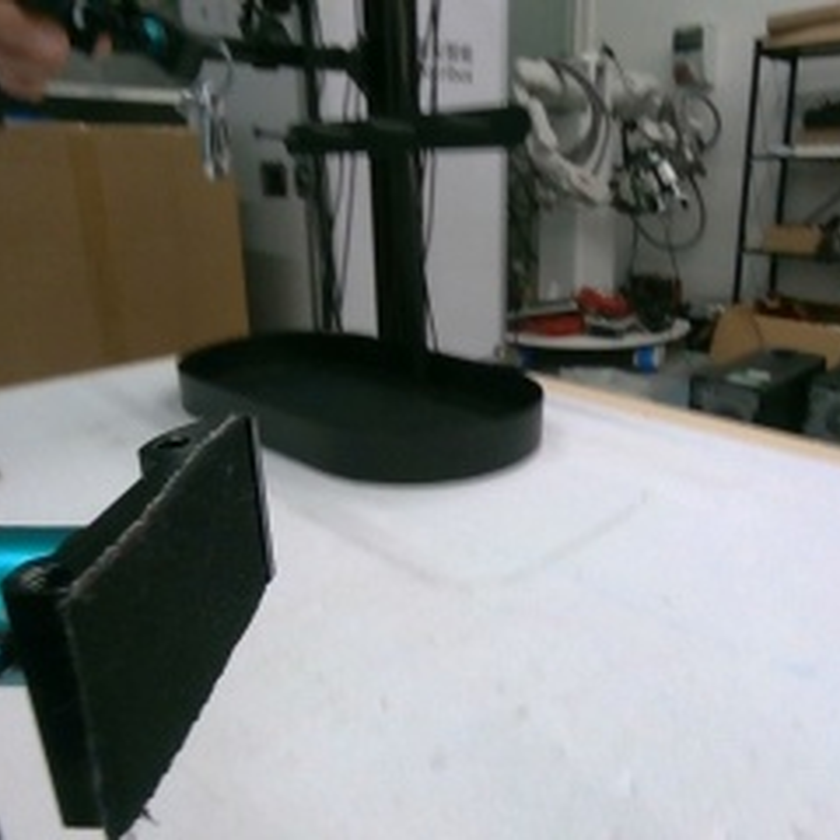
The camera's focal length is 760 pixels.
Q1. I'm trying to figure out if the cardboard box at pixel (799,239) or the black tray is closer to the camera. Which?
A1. the black tray

